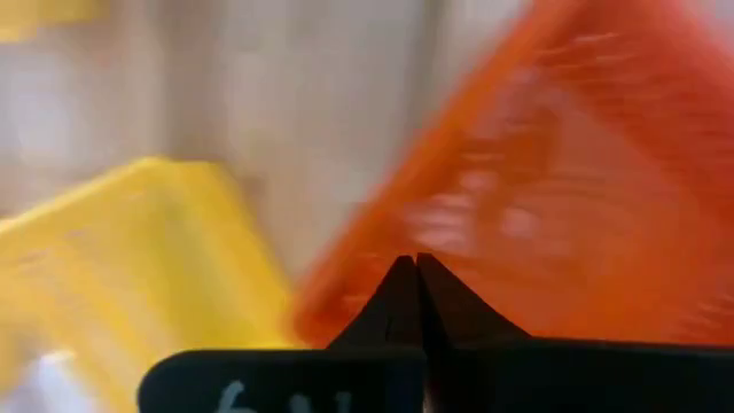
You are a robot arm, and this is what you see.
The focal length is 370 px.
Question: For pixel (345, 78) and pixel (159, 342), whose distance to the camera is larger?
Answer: pixel (159, 342)

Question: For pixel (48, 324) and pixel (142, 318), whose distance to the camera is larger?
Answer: pixel (142, 318)

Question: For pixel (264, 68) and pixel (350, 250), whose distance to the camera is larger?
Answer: pixel (350, 250)

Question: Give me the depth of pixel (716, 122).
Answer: about 16.5 centimeters

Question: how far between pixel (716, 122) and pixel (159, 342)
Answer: about 33.0 centimeters

